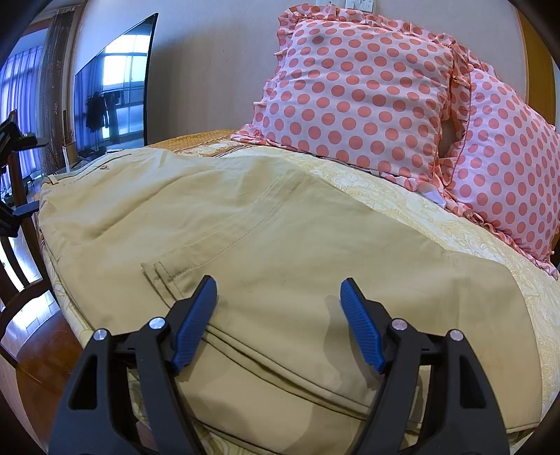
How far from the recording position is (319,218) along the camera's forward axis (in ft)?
0.609

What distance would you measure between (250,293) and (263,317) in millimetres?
17

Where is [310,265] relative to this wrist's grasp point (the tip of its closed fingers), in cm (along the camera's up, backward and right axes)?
(1.2, -1.1, 1.9)

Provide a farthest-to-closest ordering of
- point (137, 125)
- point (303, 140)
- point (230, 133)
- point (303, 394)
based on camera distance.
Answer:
point (137, 125) → point (230, 133) → point (303, 140) → point (303, 394)

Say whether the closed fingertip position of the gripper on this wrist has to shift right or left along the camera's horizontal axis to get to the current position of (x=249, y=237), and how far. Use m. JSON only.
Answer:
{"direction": "left", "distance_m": 0.024}

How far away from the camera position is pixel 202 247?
0.457 ft

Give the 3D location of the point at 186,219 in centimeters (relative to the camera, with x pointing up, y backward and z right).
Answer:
(0.8, -17.2, -8.1)

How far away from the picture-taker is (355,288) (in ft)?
0.320

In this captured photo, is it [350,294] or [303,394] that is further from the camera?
[350,294]

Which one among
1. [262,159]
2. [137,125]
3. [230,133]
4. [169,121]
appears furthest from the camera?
[169,121]

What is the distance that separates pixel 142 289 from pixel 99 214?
107 millimetres

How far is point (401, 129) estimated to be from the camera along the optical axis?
1.127ft

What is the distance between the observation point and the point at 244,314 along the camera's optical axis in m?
0.104

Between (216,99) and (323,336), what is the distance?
77.2cm

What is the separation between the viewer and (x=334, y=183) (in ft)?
0.993

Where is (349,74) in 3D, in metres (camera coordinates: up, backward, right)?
(0.329, -0.354, 0.149)

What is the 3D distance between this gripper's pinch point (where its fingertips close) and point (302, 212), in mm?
83

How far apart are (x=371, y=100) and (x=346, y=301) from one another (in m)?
0.417

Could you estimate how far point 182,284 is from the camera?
0.111 meters

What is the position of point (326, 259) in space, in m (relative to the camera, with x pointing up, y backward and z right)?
(-0.021, -0.146, 0.033)

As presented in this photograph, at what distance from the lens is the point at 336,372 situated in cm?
7.8

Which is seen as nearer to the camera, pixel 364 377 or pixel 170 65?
pixel 364 377

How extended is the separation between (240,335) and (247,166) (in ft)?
0.674

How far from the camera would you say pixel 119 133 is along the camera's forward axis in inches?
26.86

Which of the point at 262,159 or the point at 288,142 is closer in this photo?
the point at 262,159

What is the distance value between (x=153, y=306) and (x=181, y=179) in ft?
0.493

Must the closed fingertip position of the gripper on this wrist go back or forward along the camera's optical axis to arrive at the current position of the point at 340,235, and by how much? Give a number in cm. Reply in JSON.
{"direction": "forward", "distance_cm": 3.9}
